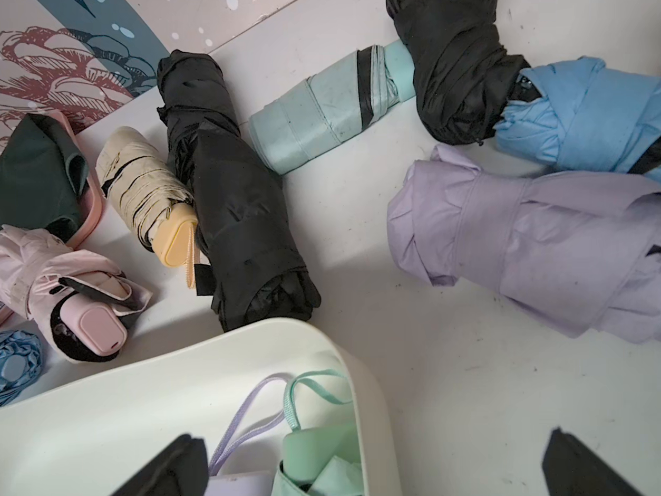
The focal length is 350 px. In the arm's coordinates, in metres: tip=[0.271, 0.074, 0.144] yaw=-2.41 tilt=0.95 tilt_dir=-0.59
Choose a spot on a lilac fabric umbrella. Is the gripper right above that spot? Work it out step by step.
Lilac fabric umbrella: pixel (603, 253)
Where the gripper would land: (447, 439)
Error right in the picture ≈ 0.089 m
Error up in the picture ≈ 0.078 m
Picture right, in the arm's axes = (cos(yaw), sin(yaw)) = (cos(-2.41), sin(-2.41)) = (-0.744, -0.668)
Picture up, in the arm's axes = (-sin(yaw), cos(yaw)) = (0.668, -0.744)
Move = error right × picture right + error up × picture up = 0.089 × (-0.744, -0.668) + 0.078 × (0.668, -0.744) = (-0.014, -0.117) m
Target = tip + move = (0.271, 0.074) + (-0.014, -0.117) = (0.257, -0.043) m
Distance to move = √((-0.014)² + (-0.117)²) = 0.118 m
Lined up (within 0.02 m)? 0.118 ≥ 0.02, so no
